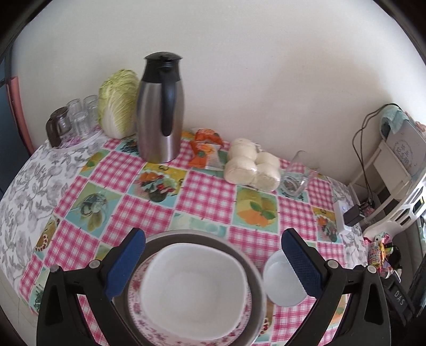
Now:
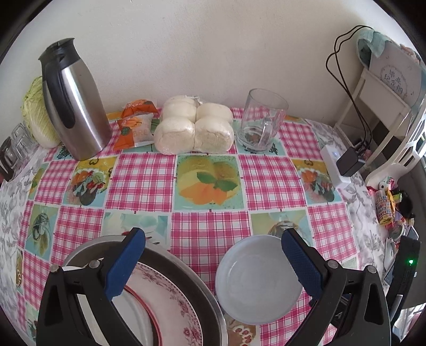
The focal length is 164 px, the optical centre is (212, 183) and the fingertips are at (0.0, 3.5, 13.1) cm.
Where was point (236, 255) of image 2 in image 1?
[270, 262]
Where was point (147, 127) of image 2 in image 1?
[217, 156]
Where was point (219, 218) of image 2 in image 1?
[261, 236]
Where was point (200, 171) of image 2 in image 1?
[252, 201]
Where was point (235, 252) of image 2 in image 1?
[270, 260]
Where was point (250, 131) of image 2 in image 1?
[287, 180]
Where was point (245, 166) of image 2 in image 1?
[281, 205]
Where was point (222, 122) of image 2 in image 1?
[276, 170]
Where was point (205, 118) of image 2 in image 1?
[265, 165]
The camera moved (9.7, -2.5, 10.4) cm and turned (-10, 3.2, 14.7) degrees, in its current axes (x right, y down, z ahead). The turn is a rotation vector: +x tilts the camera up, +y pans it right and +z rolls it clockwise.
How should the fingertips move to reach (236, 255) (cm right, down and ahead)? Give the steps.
Match in image 1: (270, 262)
Lens distortion: too large to triangulate
Depth by eye ≈ 18.4 cm
Right of the camera ≈ 2.9 cm
Down from the camera ≈ 8.8 cm
Offset = (right, down, depth) − fingertips = (2.9, 8.8, 18.4) − (0.0, 3.5, 13.1) = (2.9, 5.3, 5.3) cm
Between the fingers? no
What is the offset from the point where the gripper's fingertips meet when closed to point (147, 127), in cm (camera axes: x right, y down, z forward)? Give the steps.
Match in image 1: (217, 156)
Lens distortion: too large to triangulate
Depth by eye ≈ 30.0 cm
Right of the camera ≈ -13.3 cm
Down from the camera ≈ -11.3 cm
Offset = (right, down, depth) − fingertips = (-13.3, -11.3, 30.0) − (0.0, 3.5, 13.1) = (-13.3, -14.8, 16.9) cm
Between the fingers? no
